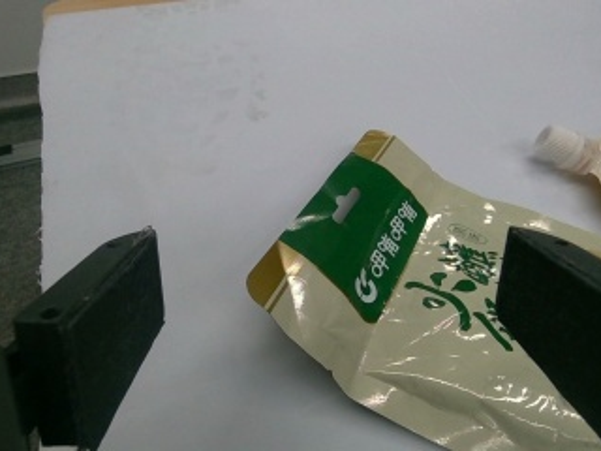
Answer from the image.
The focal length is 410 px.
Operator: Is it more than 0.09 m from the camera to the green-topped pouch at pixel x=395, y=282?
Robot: Yes
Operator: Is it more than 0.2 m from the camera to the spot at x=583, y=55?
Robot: Yes
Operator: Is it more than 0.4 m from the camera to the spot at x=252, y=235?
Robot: No
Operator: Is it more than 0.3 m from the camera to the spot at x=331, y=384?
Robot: No
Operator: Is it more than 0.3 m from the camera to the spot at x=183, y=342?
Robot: No
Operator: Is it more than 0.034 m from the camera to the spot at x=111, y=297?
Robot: Yes
